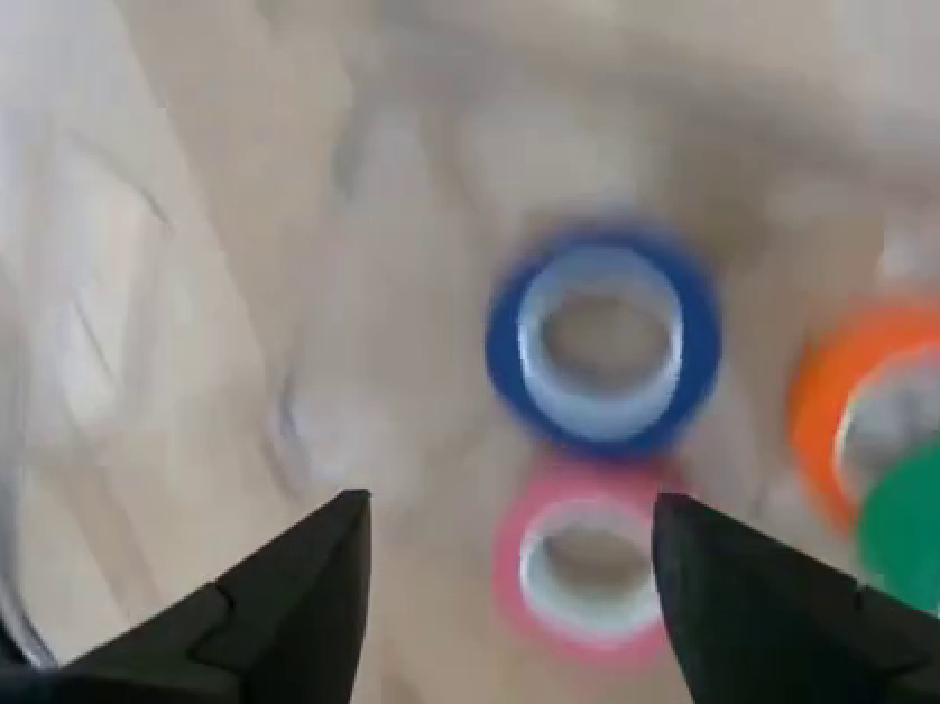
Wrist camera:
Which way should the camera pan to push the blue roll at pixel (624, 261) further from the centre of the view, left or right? left
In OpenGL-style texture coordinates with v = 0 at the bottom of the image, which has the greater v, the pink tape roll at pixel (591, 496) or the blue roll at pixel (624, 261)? the blue roll
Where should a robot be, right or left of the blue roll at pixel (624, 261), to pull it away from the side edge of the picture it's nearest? left
